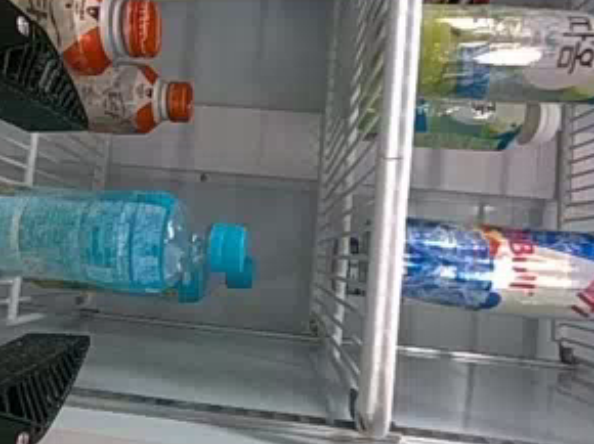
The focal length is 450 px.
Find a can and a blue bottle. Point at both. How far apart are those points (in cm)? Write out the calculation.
Can: pixel (519, 269), depth ≈ 24.0 cm
Blue bottle: pixel (78, 238), depth ≈ 25.6 cm
Gap across the image ≈ 24.6 cm
Depth gap = 25.6 − 24.0 = 1.6 cm
Straight-line distance = √(gap across the image² + depth gap²) = √(24.6² + 1.6²) = 24.7 cm
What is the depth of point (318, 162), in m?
0.548
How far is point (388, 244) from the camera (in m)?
0.207
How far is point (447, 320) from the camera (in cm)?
54.2
